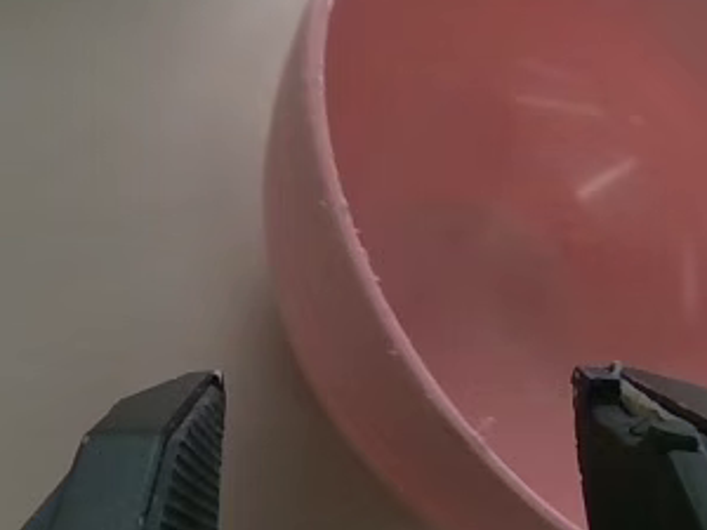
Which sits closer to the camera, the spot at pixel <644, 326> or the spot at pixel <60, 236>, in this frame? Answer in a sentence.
Depth-wise, of the spot at pixel <644, 326> and the spot at pixel <60, 236>, the nearer is the spot at pixel <60, 236>.

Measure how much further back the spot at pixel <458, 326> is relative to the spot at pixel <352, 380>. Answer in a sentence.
The depth of the spot at pixel <458, 326> minus the depth of the spot at pixel <352, 380> comes out to 6.6 cm.

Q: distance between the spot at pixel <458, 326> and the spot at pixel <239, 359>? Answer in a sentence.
The estimated distance from the spot at pixel <239, 359> to the spot at pixel <458, 326> is 5.0 cm.

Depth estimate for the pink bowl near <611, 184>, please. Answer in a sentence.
From where the picture was taken, the pink bowl near <611, 184> is about 21.4 cm away.

